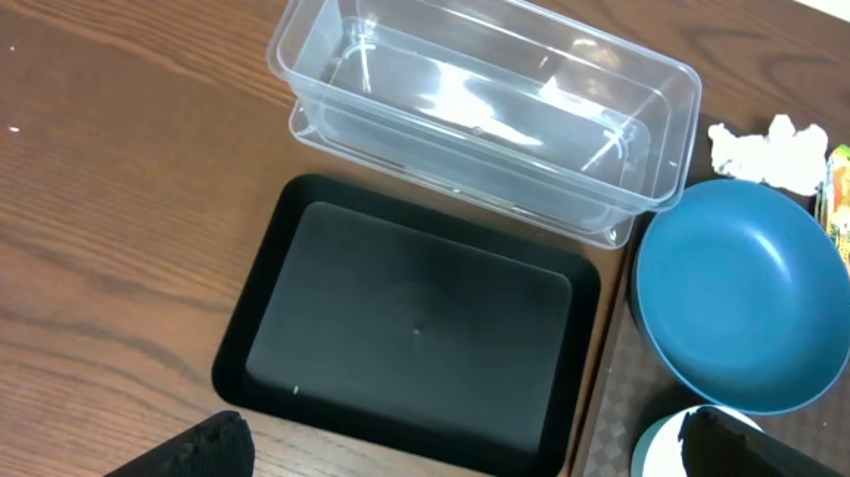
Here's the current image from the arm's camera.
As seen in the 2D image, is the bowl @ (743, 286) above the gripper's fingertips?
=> Yes.
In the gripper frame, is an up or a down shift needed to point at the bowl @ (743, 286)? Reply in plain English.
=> For pointing at the bowl @ (743, 286), the required vertical shift in the gripper's frame is down.
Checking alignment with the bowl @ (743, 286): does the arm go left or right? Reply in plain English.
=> The answer is right.
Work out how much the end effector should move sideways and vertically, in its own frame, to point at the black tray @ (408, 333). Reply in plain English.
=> You'd move 4.5 centimeters to the left and 15.4 centimeters down.
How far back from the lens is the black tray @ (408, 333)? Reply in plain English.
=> Roughly 39.9 centimeters from the viewpoint.
